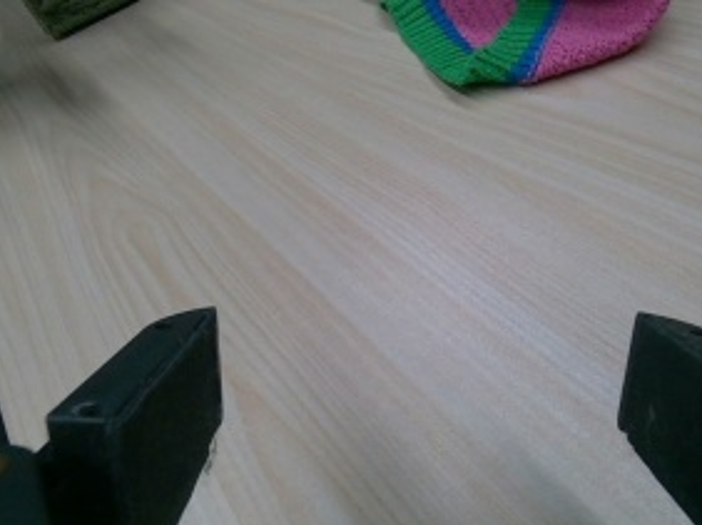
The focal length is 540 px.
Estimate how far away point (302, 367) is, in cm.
16.4
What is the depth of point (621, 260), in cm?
16.0
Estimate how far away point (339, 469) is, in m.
0.141
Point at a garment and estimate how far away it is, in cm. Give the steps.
Location: (526, 31)
Edges: (407, 44), (636, 44)
Apparent size = 636 - 407 = 229 px
Real size ≈ 10.3 cm
Depth = focal length * real size / apparent size = 540 * 10.3 / 229 = 24.3 cm
